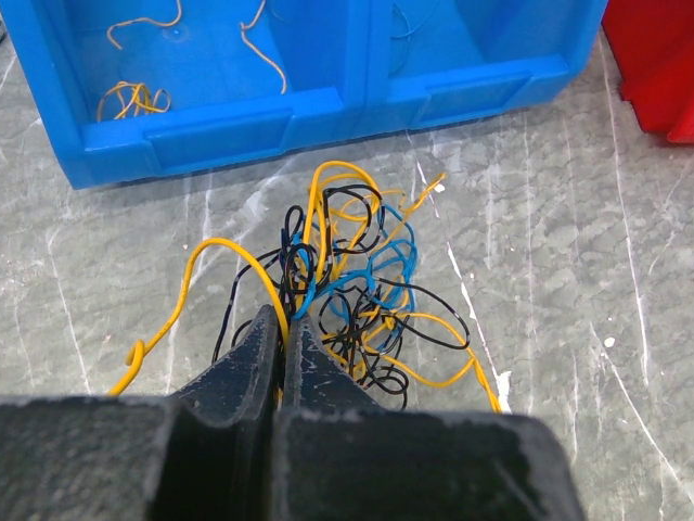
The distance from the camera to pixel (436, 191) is 31.0 cm.
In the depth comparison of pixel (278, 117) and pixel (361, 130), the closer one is pixel (278, 117).
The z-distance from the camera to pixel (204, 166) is 24.6 cm.
